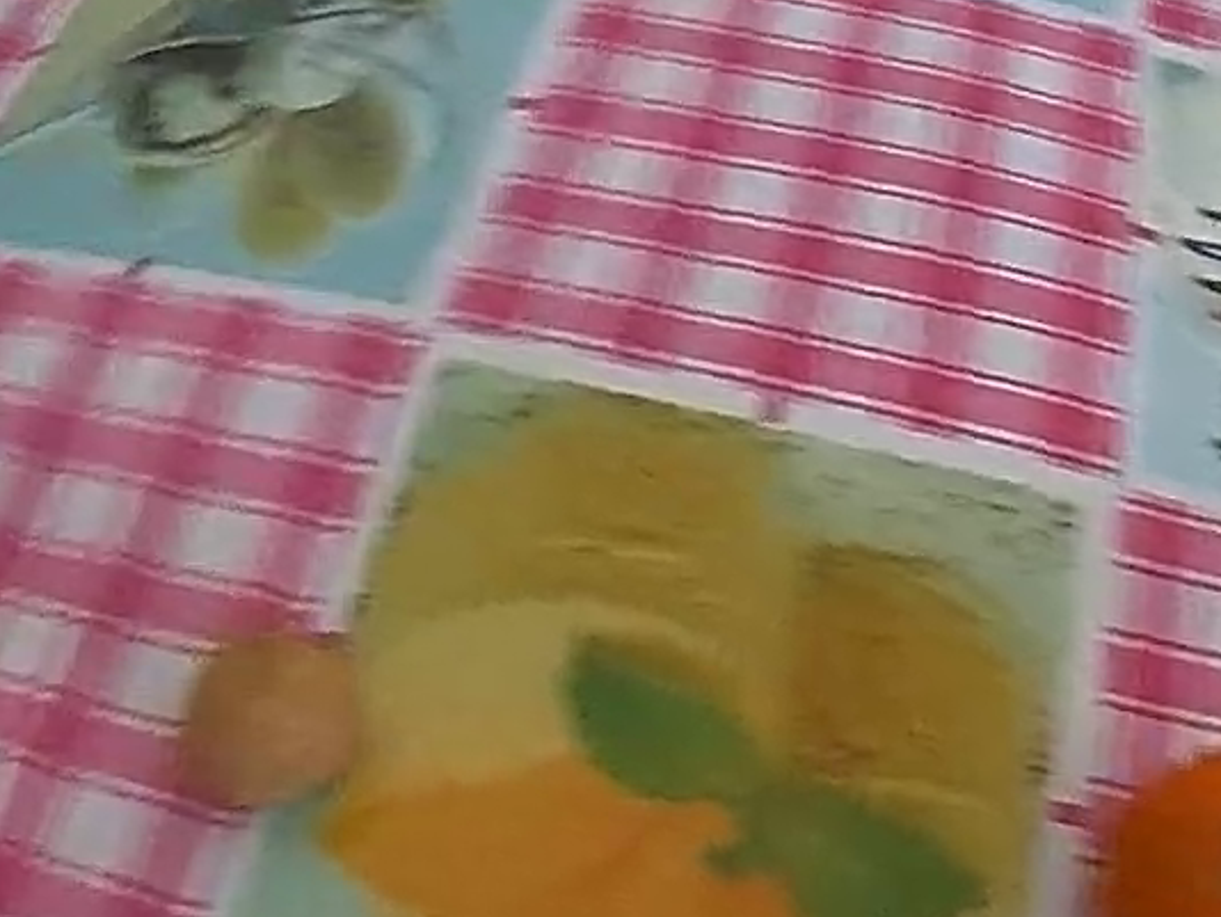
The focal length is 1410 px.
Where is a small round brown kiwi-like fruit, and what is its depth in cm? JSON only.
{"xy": [270, 707], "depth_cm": 18.9}
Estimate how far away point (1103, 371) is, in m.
0.24
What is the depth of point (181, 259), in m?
0.25
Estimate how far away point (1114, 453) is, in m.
0.23
